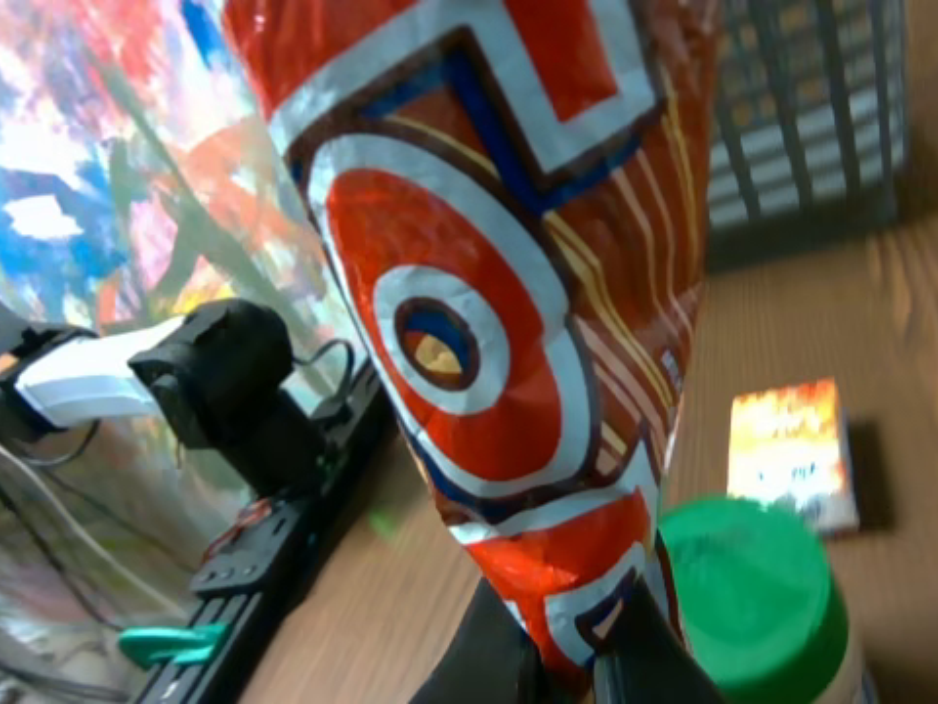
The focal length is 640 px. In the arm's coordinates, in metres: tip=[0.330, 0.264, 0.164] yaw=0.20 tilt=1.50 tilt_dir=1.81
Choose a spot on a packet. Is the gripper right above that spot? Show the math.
Packet: at (489, 124)
Going straight down, the gripper lands: below the picture
Gap right in the picture: about 0.022 m
Gap up in the picture: about -0.015 m (measured in the arm's xy plane; from this camera angle, the point appears above the landing spot)
Picture right, in the arm's axes = (cos(yaw), sin(yaw)) = (cos(0.20), sin(0.20)) = (0.980, 0.199)
Picture up, in the arm's axes = (-sin(yaw), cos(yaw)) = (-0.199, 0.980)
Move = gap right * picture right + gap up * picture up = 0.022 * (0.980, 0.199) + (-0.015) * (-0.199, 0.980) = (0.025, -0.010) m
Goal = tip + move = (0.330, 0.264) + (0.025, -0.010) = (0.355, 0.254) m
Distance to move = sqrt(0.025^2 + (-0.010)^2) = 0.027 m
Lined up (within 0.02 m)? 0.027 >= 0.02, so no
